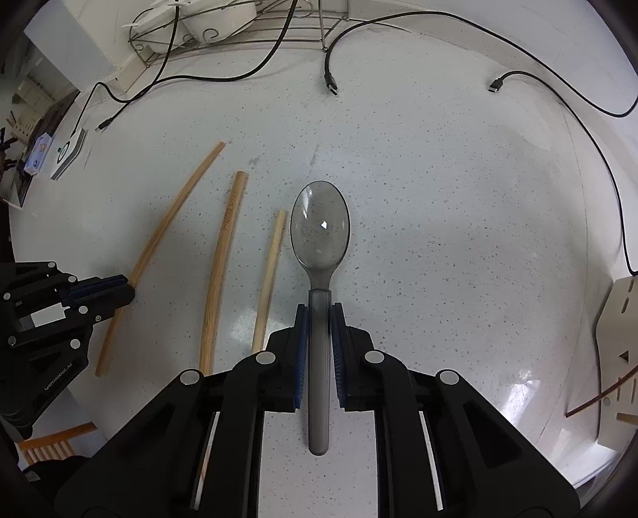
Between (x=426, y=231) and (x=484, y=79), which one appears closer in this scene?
(x=426, y=231)

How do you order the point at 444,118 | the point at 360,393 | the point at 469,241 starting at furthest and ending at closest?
1. the point at 444,118
2. the point at 469,241
3. the point at 360,393

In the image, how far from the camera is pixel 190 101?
0.191m

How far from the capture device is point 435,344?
0.400 feet

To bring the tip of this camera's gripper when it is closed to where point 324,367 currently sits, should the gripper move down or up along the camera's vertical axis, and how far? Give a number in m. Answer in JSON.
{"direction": "down", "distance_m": 0.023}

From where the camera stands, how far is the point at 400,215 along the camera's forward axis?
0.462ft

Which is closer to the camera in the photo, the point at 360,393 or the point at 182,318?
the point at 360,393

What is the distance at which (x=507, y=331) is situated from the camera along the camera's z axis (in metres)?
0.116

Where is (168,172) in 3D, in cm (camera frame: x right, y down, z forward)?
(-12.5, -6.6, 17.1)

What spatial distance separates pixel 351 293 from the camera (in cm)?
13.4

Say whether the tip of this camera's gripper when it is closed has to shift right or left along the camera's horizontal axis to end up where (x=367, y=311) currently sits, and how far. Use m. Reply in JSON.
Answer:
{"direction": "right", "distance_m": 0.027}

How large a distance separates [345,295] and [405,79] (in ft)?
0.619

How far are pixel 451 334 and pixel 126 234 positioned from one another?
0.254m

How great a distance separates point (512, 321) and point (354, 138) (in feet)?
0.540

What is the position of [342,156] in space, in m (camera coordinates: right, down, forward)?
(0.017, -0.063, 0.154)

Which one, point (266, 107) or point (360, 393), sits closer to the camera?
point (360, 393)

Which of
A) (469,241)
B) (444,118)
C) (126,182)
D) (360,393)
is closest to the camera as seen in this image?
(360,393)

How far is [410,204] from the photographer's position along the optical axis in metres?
0.142

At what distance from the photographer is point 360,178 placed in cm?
14.9

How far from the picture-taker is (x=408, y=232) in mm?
138

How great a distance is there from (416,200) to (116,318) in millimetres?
246

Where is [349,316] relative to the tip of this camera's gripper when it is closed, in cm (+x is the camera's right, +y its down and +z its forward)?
(1.7, -0.1, 0.2)

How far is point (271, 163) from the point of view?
159mm

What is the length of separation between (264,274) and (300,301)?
0.088ft

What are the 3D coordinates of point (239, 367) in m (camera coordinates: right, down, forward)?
(-0.026, 0.038, 0.072)

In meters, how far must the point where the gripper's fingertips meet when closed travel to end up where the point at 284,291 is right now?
0.026

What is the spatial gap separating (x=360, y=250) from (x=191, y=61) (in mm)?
319
